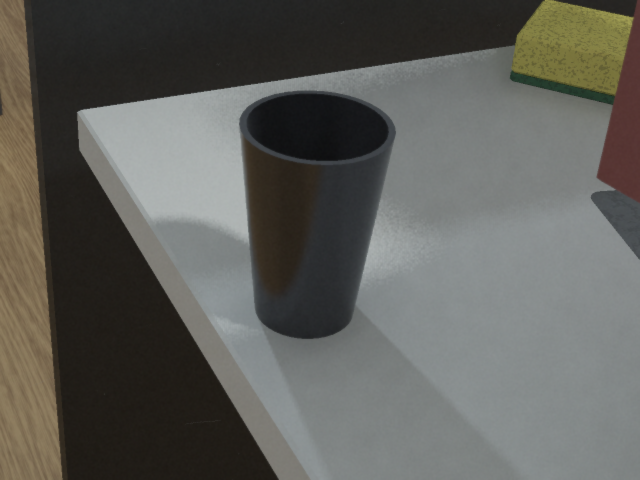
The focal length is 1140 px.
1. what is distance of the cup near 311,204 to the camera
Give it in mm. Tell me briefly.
465 mm from the camera.
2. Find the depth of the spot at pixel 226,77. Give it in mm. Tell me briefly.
784 mm or so.
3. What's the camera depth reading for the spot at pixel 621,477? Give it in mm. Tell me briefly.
It's about 454 mm away.
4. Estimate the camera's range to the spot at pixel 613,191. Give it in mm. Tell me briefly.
It's 642 mm away.
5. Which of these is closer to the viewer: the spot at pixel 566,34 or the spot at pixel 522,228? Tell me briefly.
That's the spot at pixel 522,228.
